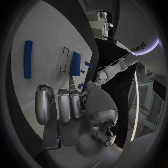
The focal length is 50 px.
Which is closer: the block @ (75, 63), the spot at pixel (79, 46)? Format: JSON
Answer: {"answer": "block @ (75, 63)"}
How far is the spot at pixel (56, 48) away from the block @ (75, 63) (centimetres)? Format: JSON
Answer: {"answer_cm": 6.4}
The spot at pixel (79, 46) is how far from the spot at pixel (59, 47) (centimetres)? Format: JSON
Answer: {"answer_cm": 9.8}
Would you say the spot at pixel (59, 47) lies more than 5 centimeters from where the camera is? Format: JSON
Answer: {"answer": true}
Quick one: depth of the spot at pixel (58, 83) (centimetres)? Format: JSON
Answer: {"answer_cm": 14.2}
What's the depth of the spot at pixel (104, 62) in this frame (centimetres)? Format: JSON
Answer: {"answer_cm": 117.7}
